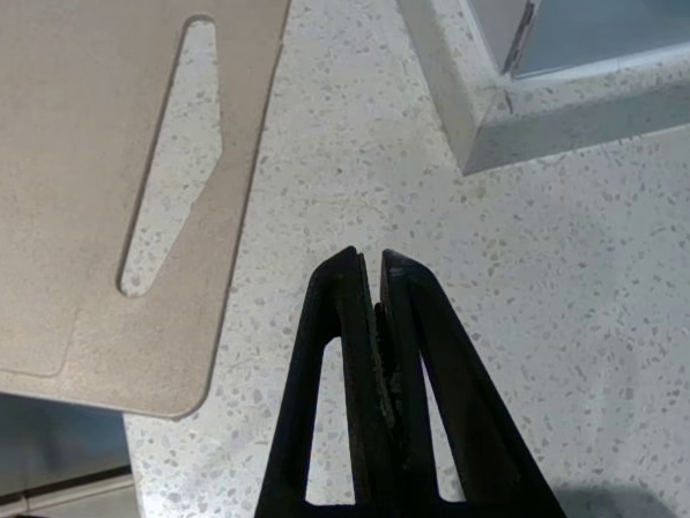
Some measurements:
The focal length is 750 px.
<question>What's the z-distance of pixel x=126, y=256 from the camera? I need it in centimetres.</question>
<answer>33.2 cm.</answer>
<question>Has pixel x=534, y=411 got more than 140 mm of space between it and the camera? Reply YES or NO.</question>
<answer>YES.</answer>
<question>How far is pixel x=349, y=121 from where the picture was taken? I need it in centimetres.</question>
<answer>36.5 cm.</answer>
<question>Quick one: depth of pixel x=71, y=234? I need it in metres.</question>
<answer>0.335 m.</answer>
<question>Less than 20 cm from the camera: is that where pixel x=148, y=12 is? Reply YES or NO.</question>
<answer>NO.</answer>
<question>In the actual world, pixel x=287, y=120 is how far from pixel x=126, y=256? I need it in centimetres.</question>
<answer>10.2 cm.</answer>
